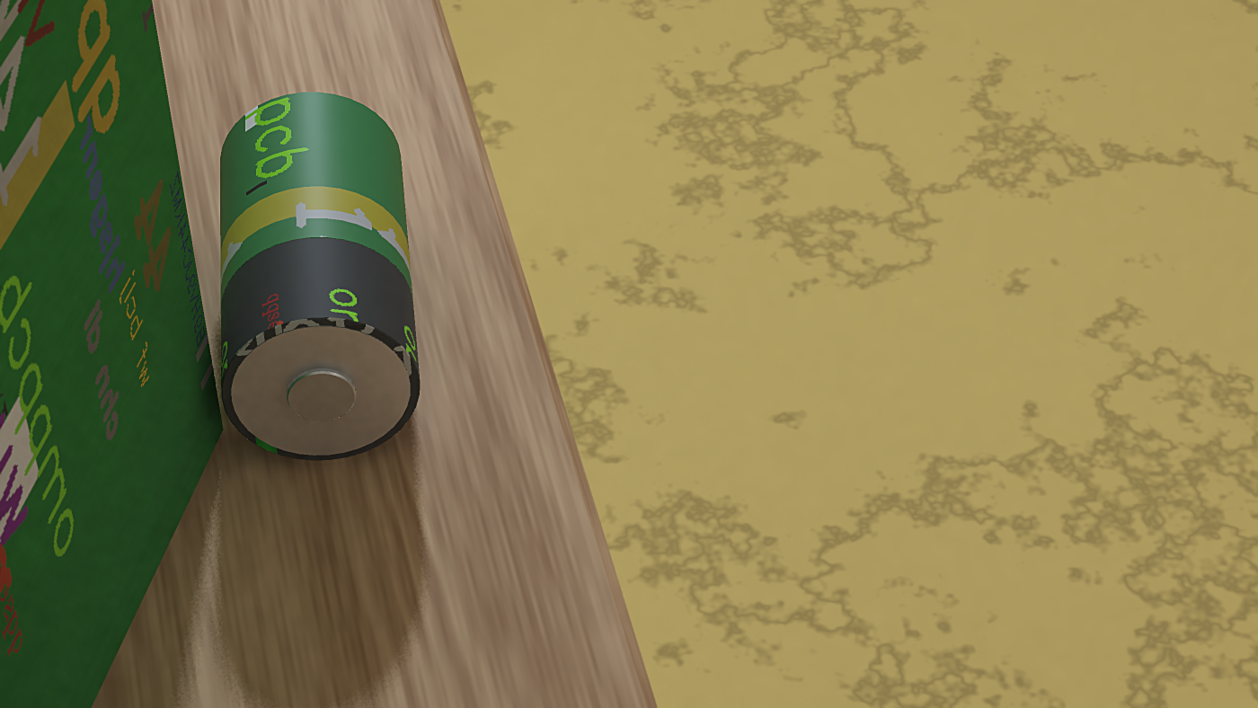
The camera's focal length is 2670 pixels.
The estimated distance from the battery at (x=315, y=279) to the spot at (x=376, y=65) is 107 mm.
Seen from the camera, the spot at (x=388, y=252) lies at a depth of 455 mm.
The camera is separated from the battery at (x=315, y=279) by 440 mm.
In this image, the depth of the spot at (x=160, y=429) is roughly 429 mm.
Measured from the camera, the spot at (x=376, y=65) is 537 mm away.
Between the spot at (x=930, y=24) and the spot at (x=155, y=272), the nearer to the camera turns out to be the spot at (x=155, y=272).
The spot at (x=725, y=41) has a depth from the camera of 1825 mm.
In camera coordinates, the spot at (x=753, y=306) has a depth of 1628 mm.
